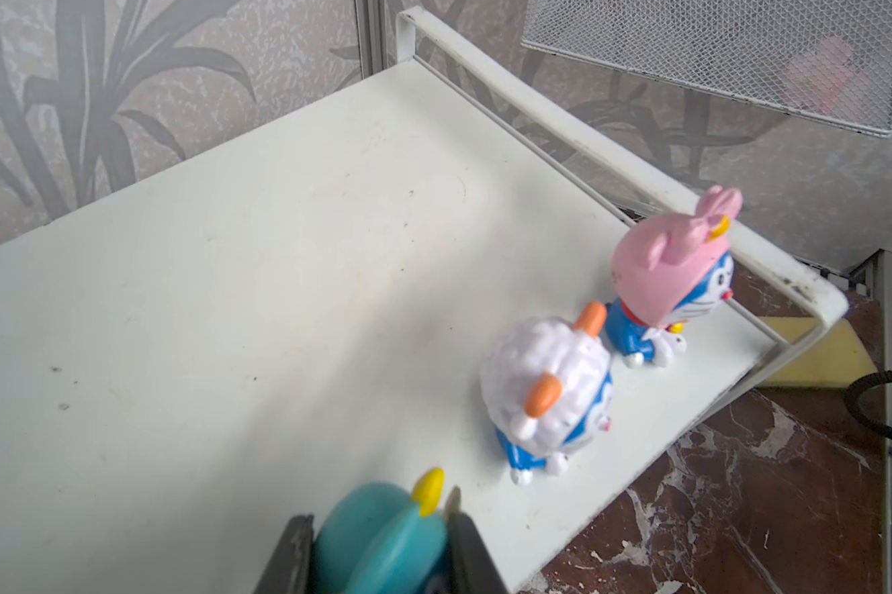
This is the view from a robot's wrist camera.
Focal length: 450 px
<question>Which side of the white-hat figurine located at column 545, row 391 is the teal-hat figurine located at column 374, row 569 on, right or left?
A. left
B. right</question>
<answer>A.</answer>
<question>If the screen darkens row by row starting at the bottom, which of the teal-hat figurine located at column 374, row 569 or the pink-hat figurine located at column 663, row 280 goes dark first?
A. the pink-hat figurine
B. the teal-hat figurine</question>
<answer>B.</answer>
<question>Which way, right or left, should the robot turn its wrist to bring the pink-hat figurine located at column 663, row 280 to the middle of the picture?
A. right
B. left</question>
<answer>A.</answer>
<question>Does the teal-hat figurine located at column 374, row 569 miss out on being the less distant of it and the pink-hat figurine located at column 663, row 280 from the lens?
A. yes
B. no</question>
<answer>B.</answer>
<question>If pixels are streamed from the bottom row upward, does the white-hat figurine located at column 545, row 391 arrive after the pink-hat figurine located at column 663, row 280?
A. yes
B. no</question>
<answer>B.</answer>
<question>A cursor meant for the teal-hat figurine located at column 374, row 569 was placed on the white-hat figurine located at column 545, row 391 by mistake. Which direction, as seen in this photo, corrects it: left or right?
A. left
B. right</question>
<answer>A.</answer>
